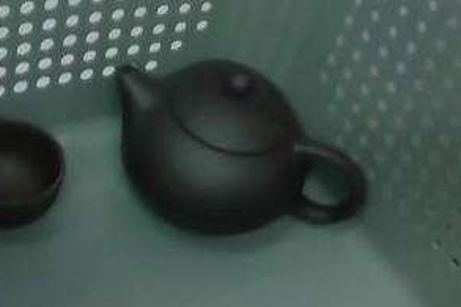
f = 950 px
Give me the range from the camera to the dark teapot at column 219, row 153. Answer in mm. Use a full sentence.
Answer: The estimated depth of the dark teapot at column 219, row 153 from the camera is 377 millimetres.
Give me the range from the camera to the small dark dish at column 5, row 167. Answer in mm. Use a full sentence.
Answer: The estimated depth of the small dark dish at column 5, row 167 from the camera is 389 millimetres.
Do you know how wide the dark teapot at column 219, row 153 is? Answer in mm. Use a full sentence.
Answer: In reality, the dark teapot at column 219, row 153 is 81 millimetres wide.
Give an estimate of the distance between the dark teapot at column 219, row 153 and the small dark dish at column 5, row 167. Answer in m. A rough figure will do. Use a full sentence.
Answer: A straight line from the dark teapot at column 219, row 153 to the small dark dish at column 5, row 167 would be 0.09 metres long.
